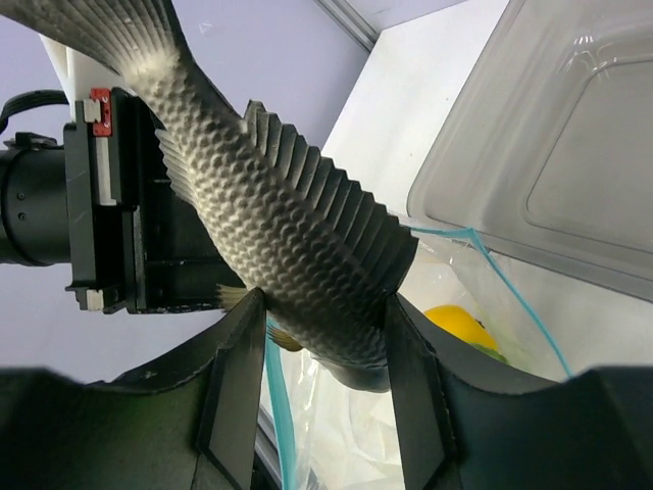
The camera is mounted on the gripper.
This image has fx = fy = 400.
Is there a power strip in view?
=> no
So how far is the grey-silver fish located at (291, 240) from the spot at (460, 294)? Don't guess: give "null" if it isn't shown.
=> about 33.3 centimeters
